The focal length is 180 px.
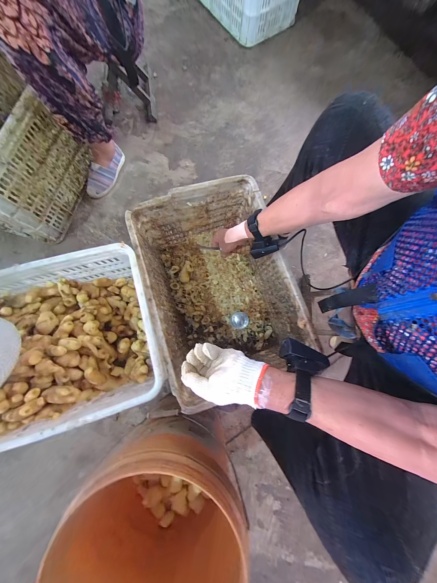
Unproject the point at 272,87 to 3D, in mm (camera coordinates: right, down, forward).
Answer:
(281, -1061, 958)

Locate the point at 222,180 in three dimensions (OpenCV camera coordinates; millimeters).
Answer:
(10, -293, 486)

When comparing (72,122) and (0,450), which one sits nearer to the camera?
(0,450)

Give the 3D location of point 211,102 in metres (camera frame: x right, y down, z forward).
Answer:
(-0.034, -0.931, 0.908)

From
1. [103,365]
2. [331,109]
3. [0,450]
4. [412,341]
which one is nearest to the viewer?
[412,341]

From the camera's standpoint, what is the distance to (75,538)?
14.29 inches

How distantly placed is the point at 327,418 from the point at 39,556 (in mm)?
1006

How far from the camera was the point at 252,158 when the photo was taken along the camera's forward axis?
0.85 metres

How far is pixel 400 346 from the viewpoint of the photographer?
0.807ft

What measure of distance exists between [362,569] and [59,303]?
0.75 m

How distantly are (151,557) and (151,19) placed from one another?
2169 millimetres

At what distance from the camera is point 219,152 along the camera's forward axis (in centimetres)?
86.0

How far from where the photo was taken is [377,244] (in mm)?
368

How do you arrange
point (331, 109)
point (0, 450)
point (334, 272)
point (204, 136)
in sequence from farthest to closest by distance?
1. point (204, 136)
2. point (334, 272)
3. point (0, 450)
4. point (331, 109)

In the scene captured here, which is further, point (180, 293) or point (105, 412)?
point (180, 293)

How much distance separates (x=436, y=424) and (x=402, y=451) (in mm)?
51

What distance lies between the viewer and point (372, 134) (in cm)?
29.5

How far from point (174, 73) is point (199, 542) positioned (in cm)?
176.0

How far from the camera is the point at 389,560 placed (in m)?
0.20

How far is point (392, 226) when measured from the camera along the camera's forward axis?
33.7cm

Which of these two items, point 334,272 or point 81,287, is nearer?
point 81,287

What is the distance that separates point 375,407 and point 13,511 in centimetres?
109.1

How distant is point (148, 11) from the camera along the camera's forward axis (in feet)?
3.28
